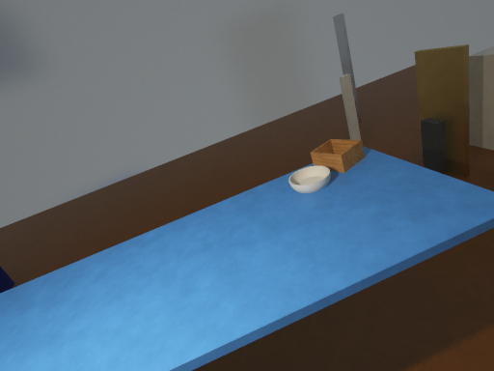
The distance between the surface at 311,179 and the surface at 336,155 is 125 mm.
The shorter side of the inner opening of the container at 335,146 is 114 mm.
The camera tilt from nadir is 67 degrees.
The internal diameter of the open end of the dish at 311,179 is 138 mm.
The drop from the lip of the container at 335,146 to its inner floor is 63 mm.
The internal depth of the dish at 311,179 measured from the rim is 36 mm.
